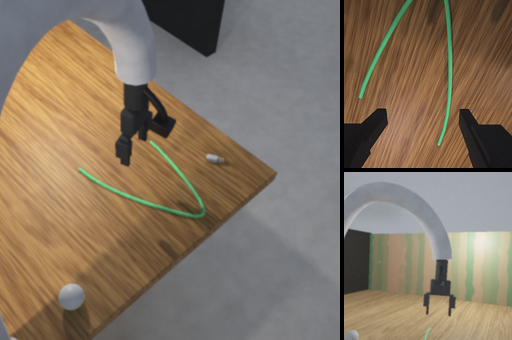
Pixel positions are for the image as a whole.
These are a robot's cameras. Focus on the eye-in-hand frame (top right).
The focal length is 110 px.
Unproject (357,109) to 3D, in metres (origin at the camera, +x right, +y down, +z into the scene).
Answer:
(-0.131, 0.048, 0.208)

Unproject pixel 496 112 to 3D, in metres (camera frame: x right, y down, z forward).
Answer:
(0.134, 0.056, 0.205)

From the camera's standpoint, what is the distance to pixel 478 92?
0.20 m

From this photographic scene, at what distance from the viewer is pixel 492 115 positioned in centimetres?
20.7

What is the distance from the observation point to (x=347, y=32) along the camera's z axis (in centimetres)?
17.6

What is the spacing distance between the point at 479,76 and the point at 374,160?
0.28m

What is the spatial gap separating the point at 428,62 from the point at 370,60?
98 millimetres

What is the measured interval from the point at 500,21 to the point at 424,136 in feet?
0.81

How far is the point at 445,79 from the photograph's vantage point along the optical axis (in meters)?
0.19

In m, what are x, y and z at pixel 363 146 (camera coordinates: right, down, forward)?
(-0.040, 0.039, 0.069)

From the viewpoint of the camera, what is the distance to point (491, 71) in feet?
0.61

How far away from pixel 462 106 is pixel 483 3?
0.564 feet

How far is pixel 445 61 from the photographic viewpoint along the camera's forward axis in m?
0.18

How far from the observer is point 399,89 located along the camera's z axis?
0.648 feet

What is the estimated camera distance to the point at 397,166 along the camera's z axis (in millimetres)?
240

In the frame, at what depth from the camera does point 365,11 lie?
168 millimetres
